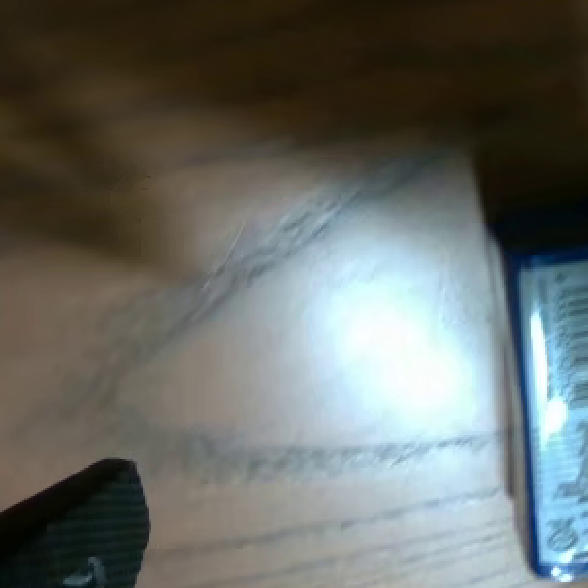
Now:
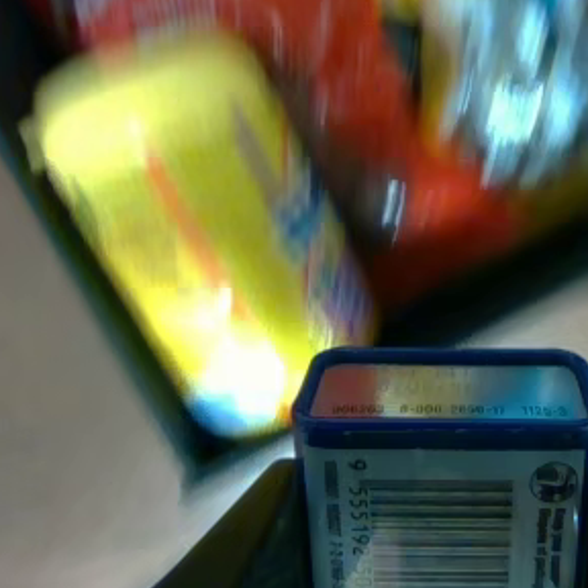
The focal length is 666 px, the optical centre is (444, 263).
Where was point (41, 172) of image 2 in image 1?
out of view
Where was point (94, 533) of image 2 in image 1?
[156, 130]
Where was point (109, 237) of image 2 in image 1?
out of view
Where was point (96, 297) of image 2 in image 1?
out of view
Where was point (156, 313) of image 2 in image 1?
out of view
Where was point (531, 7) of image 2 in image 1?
out of view
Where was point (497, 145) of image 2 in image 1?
out of view
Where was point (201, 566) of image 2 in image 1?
on the gripper
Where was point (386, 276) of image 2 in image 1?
out of view
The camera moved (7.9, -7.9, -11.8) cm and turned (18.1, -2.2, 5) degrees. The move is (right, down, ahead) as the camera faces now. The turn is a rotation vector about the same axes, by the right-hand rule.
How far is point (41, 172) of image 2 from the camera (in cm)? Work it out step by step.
Match in image 1: out of view, so can't triangulate
Depth: about 15.4 cm
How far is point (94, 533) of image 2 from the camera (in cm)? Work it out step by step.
Match in image 1: (156, 130)
Lens distortion: small
Corrected for the turn = (156, 130) rotated by (-18.1, 2.2, -5) degrees = (187, 367)
Disparity in y = 367 - 533 = -166 px
Pixels from centre = 367 - 263 = 104 px
Depth = (focal length * move down - pixels from centre * move ahead) / disparity = (666 * (-7.9) - 104 * (-11.8)) / (-166) = (-5261.4 - (-1227.2)) / (-166) = -4034.2 / (-166) = 24.3 cm
